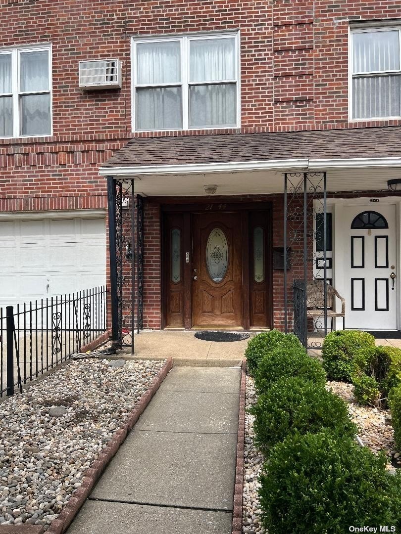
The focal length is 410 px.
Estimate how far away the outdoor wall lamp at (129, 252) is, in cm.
765.6
